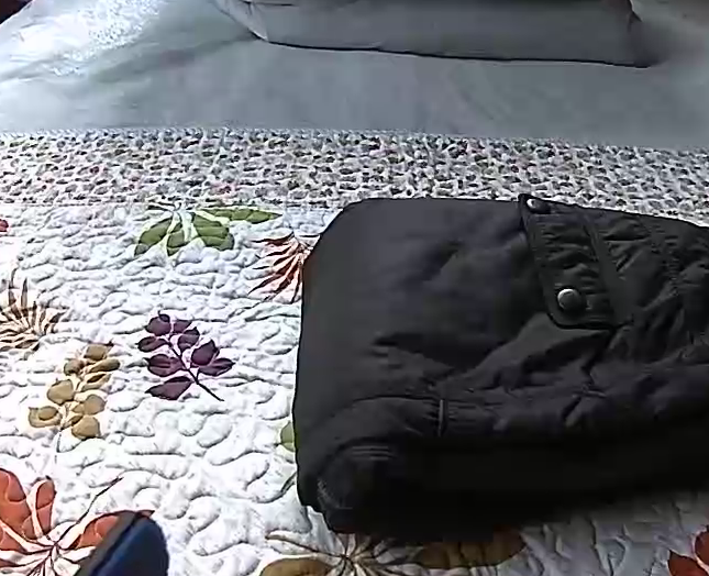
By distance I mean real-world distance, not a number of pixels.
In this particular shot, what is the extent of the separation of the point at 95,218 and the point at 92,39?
50.3cm

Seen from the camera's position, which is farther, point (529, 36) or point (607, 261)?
point (529, 36)

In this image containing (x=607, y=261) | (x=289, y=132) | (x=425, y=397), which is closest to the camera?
(x=425, y=397)

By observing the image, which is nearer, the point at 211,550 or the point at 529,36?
the point at 211,550

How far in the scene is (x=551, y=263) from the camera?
16.07 inches

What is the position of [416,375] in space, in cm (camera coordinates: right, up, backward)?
(3.1, -4.4, -33.6)

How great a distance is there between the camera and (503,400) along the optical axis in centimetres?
32.8

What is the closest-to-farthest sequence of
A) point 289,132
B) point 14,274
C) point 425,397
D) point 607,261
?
point 425,397 → point 607,261 → point 14,274 → point 289,132

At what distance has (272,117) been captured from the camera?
782 mm

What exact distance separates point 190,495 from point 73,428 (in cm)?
9.5

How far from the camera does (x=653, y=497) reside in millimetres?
350

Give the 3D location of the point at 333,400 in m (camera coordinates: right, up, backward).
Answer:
(-0.011, -0.055, -0.332)

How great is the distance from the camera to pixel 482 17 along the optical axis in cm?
89.4

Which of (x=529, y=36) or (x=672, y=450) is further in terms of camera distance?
(x=529, y=36)

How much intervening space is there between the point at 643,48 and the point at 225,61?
63.6cm

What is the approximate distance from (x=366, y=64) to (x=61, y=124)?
423 millimetres

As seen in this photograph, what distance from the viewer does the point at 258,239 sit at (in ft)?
1.88

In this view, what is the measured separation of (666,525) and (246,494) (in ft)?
0.78

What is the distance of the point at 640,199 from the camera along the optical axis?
0.65 m

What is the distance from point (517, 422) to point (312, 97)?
0.62 metres

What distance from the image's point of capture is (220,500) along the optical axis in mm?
354

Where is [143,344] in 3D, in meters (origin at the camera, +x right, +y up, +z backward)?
(-0.148, -0.038, -0.458)

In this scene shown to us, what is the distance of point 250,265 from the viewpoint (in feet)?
1.78
